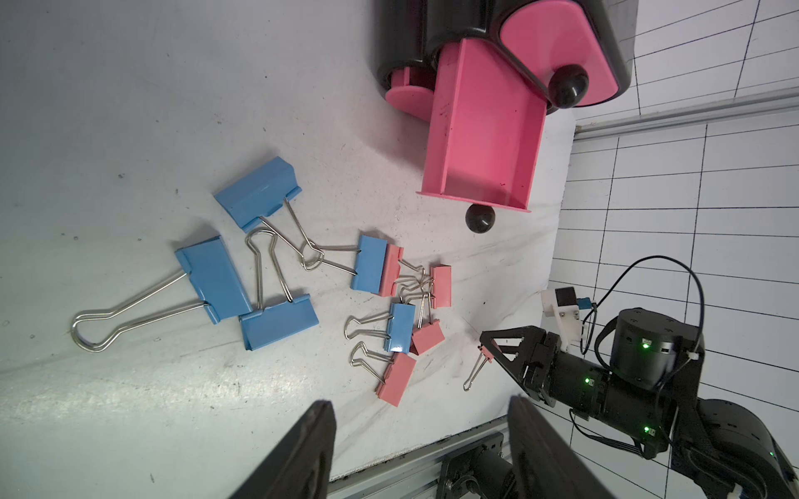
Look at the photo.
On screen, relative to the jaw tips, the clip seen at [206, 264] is higher.
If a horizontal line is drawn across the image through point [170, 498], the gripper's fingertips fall above it.
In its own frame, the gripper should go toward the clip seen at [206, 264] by 13.0 cm to the left and 0.0 cm up.
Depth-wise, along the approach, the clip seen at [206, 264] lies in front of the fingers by 9.3 cm.
